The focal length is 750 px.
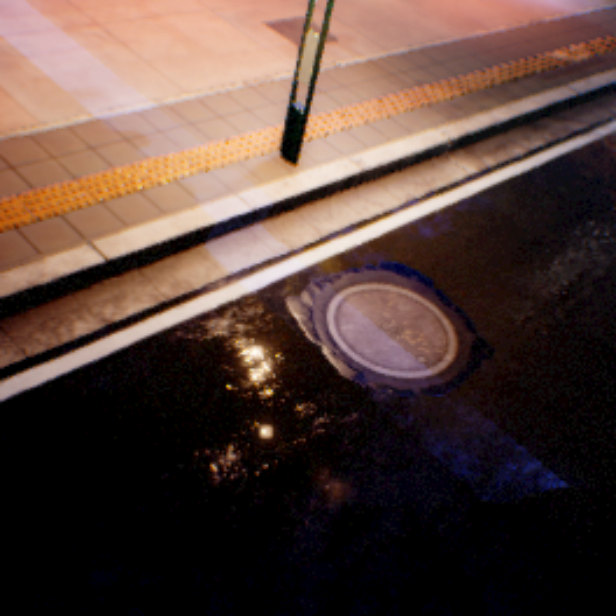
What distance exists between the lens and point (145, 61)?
306 inches

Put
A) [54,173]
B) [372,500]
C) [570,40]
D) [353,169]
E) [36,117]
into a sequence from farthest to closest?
[570,40]
[353,169]
[36,117]
[54,173]
[372,500]

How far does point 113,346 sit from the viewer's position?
200 inches

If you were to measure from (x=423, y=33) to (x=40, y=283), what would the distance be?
6.85 m

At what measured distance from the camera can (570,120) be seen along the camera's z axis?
31.1 ft

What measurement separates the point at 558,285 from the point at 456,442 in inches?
93.4

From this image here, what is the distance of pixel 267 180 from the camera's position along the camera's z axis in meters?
6.61

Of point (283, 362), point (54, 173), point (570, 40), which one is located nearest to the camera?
point (283, 362)

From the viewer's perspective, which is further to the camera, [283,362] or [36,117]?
[36,117]

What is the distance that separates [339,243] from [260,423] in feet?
7.20

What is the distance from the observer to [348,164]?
711 cm

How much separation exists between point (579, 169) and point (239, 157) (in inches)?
163

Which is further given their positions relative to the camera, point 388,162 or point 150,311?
point 388,162

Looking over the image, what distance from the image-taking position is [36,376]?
15.6 feet

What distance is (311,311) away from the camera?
5769 mm

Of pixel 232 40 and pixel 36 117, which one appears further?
pixel 232 40

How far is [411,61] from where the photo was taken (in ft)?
30.3

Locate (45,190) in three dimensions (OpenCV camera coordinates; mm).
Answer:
(-1989, -874, 5833)

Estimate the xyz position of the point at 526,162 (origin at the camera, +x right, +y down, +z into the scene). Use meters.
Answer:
(2.45, -1.60, 8.41)

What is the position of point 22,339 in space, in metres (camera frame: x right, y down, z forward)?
(-1.86, 0.22, 4.94)

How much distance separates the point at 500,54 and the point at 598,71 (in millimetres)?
1503

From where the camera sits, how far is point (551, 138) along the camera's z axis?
897cm

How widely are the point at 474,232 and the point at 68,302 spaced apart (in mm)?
3790
